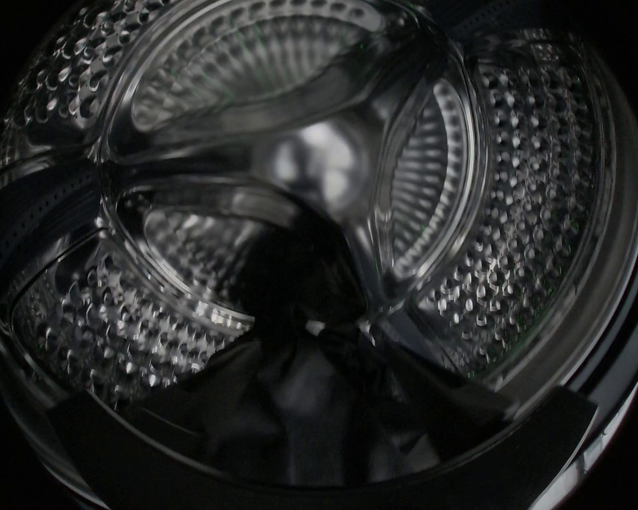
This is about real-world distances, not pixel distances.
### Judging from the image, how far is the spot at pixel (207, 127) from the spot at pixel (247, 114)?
3.8 centimeters

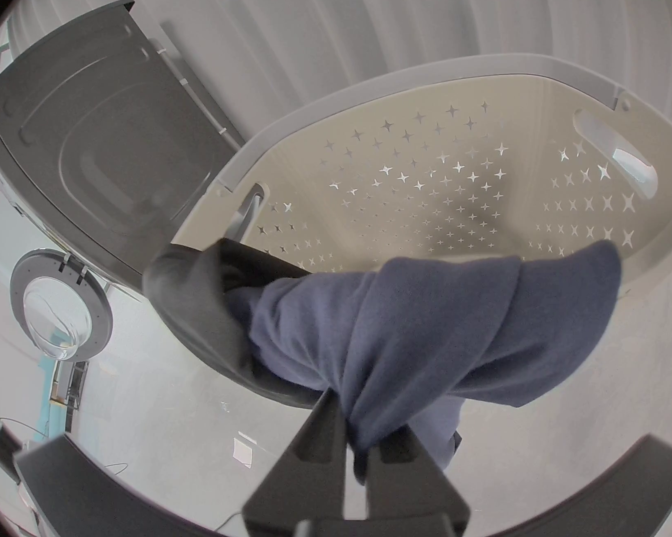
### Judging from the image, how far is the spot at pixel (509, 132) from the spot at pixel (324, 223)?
28.8 centimeters

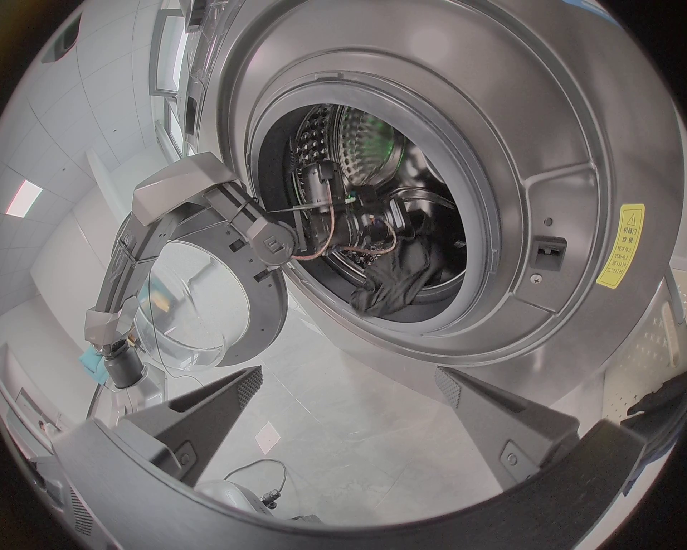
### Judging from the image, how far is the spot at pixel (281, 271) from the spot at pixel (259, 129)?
27.7 centimeters

